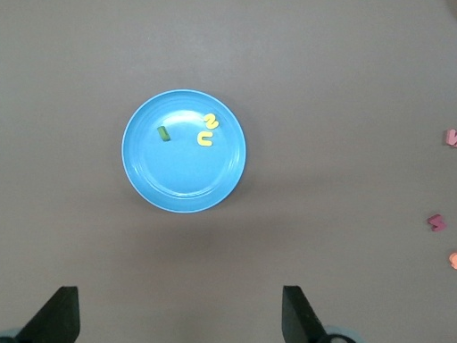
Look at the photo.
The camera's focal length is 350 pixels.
I'd like to know the width of the blue plate.
approximately 19.7 centimeters
For this image, determine the depth of the blue plate.
approximately 57.1 centimeters
